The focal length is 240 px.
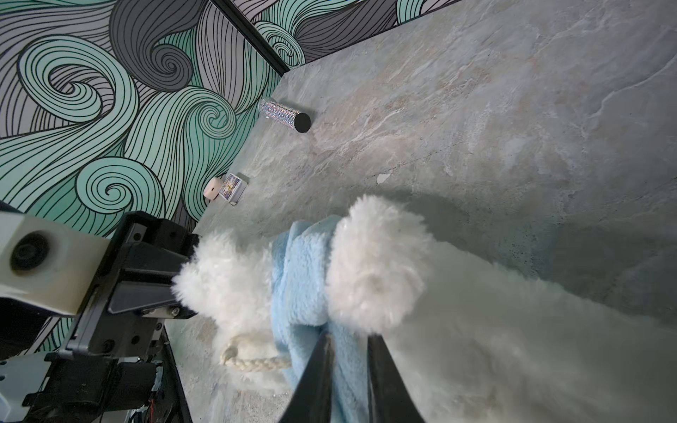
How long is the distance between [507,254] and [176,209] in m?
0.774

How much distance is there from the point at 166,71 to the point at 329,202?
1.962ft

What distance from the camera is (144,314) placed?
179 millimetres

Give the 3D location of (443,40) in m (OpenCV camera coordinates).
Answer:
(0.144, -0.238, 0.360)

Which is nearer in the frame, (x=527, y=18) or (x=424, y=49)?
(x=527, y=18)

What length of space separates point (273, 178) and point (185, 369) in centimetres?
35.1

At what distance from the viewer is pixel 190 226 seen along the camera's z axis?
0.698m

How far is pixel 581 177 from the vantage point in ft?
0.616

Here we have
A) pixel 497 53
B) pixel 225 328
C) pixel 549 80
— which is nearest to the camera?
pixel 225 328

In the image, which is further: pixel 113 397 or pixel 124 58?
pixel 124 58

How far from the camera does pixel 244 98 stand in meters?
0.744

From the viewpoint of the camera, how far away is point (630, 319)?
14.3 cm

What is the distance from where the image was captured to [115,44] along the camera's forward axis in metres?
0.542

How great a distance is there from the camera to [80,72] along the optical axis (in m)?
0.513

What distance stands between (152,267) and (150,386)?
1.259 feet

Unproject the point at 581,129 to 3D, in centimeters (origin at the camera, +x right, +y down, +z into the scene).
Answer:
(19.8, -6.2, 20.1)

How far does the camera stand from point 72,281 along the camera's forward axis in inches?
6.45

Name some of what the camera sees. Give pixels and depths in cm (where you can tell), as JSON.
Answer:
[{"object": "hoodie", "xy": [300, 274], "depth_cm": 10.6}, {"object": "white leg", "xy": [373, 263]}]
